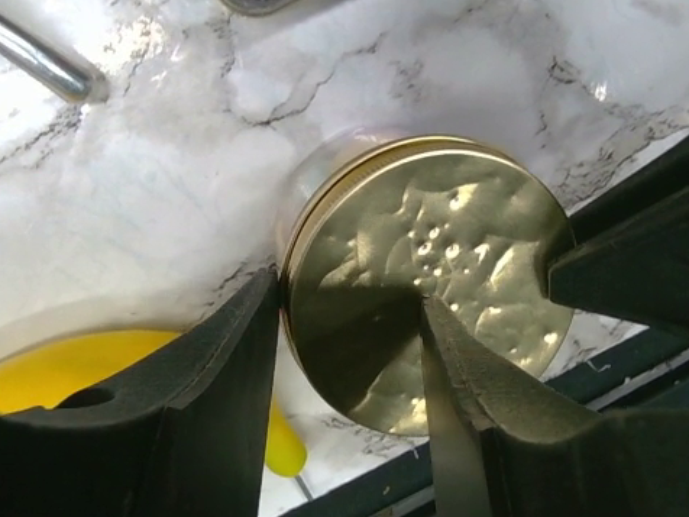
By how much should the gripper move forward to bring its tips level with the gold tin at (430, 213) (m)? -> 0.016
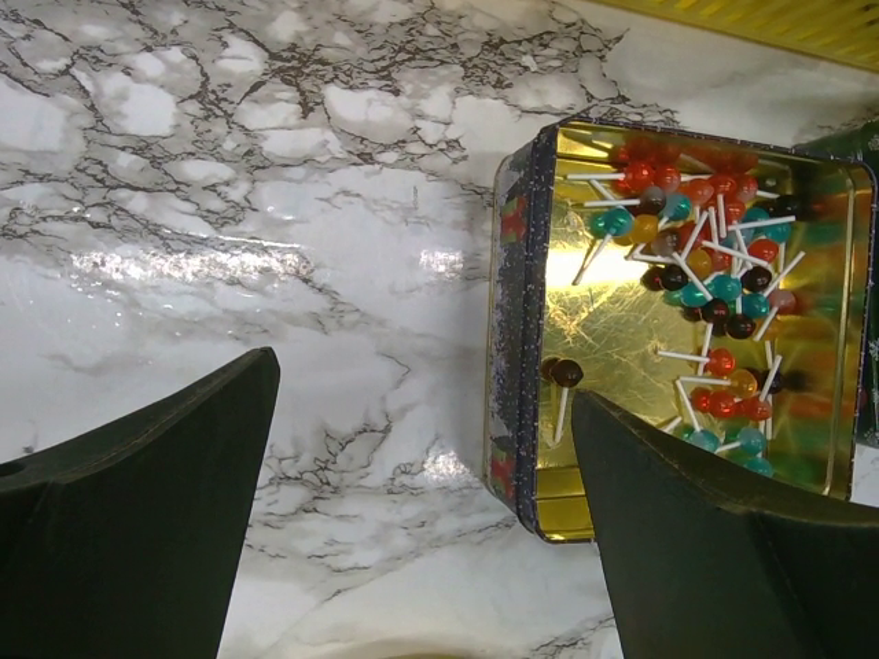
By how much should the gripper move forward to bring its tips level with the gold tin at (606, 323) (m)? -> 0.098
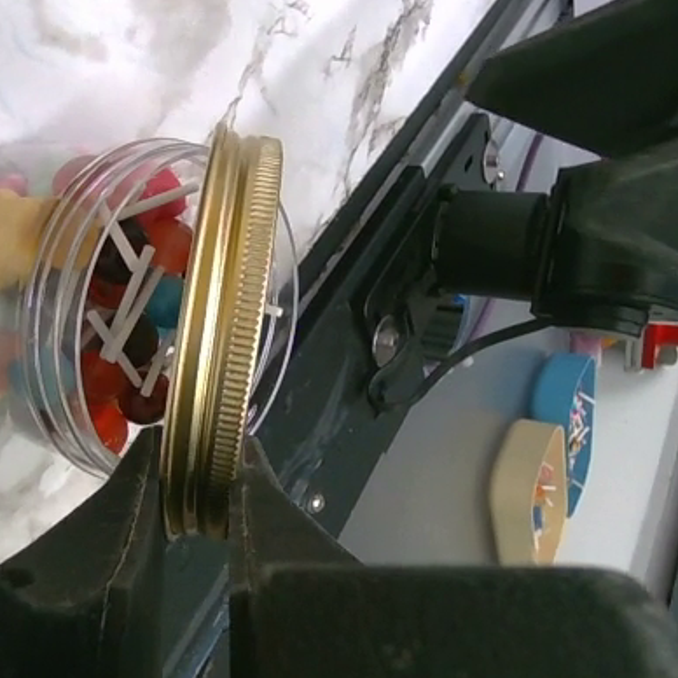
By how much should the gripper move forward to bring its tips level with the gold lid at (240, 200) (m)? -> 0.012
